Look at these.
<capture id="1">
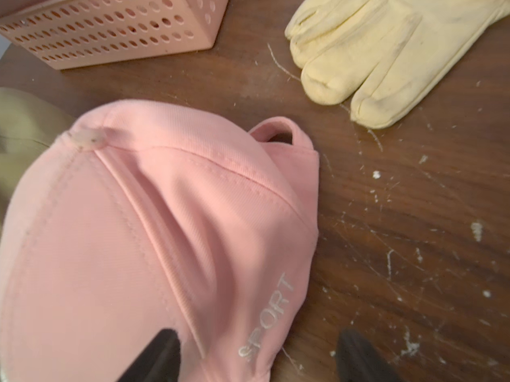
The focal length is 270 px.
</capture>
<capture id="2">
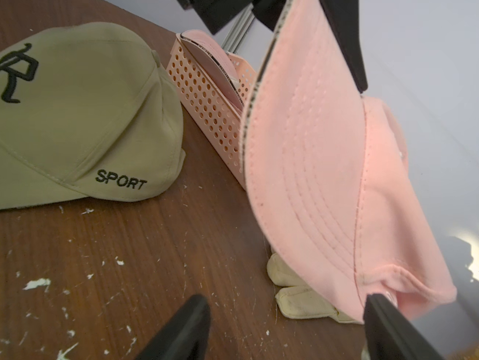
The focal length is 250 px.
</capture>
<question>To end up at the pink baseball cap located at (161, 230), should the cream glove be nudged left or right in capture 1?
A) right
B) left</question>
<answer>B</answer>
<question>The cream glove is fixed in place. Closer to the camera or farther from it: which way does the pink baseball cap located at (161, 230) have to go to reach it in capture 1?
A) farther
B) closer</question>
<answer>A</answer>
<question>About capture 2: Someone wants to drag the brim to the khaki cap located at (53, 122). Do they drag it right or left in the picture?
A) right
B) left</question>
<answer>B</answer>
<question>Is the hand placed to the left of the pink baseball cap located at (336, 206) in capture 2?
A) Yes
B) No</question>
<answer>A</answer>
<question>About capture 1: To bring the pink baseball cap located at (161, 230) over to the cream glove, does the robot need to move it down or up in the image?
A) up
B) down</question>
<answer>A</answer>
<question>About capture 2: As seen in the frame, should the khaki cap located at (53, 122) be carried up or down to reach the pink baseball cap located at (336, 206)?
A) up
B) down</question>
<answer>B</answer>
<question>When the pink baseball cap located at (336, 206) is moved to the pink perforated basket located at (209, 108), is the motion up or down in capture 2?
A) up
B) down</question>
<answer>A</answer>
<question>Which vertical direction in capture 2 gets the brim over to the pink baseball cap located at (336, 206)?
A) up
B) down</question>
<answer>B</answer>
